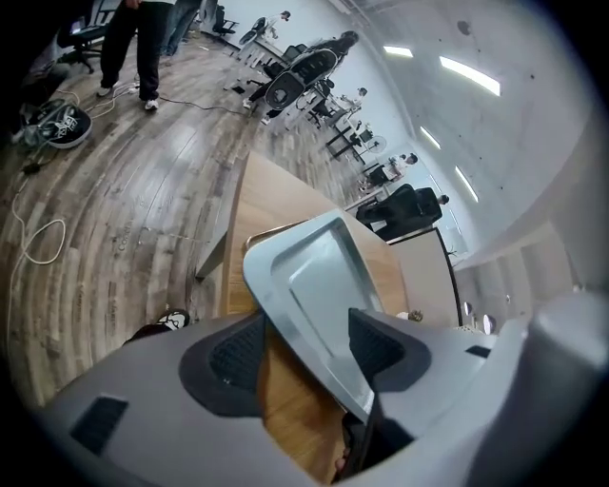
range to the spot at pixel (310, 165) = 195.9 cm.
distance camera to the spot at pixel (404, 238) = 69.8 cm.
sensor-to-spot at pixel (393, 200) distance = 124.8 cm.
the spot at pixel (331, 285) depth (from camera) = 19.2 cm.
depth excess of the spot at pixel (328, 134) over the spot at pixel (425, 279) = 273.2 cm.
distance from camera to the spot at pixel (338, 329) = 17.2 cm.
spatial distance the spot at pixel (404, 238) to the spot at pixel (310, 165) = 173.2 cm.
